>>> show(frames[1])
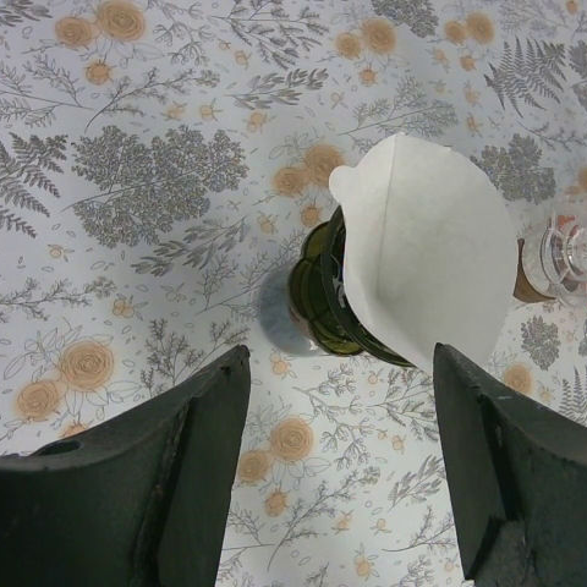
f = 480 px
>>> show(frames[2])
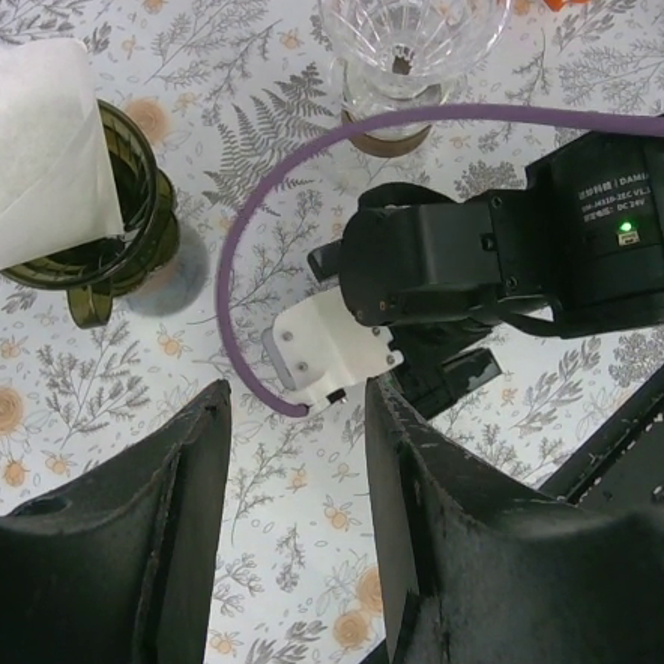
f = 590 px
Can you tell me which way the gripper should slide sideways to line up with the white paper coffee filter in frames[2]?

Left.

